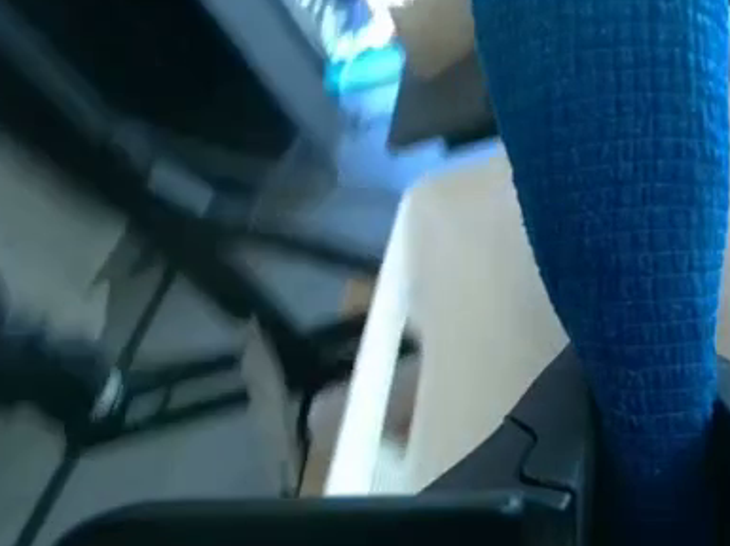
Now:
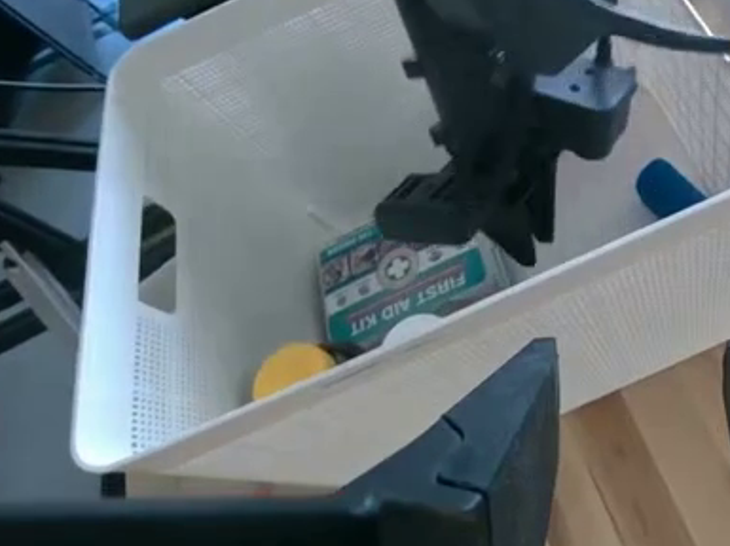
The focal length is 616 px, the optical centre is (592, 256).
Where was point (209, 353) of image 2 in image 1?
hidden
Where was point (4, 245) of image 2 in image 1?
[252, 318]
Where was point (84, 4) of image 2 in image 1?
[339, 109]
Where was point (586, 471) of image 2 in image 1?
out of view
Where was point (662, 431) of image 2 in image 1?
out of view
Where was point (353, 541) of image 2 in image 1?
on the gripper
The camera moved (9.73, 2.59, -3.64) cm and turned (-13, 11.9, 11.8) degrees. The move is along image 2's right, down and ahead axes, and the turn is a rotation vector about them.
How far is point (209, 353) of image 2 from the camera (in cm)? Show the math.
Same point in image 1: hidden, so can't triangulate
Depth by eye ~ 36.5 cm
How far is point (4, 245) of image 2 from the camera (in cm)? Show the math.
Same point in image 1: (252, 318)
Lens distortion: too large to triangulate
Depth by eye ~ 51.7 cm
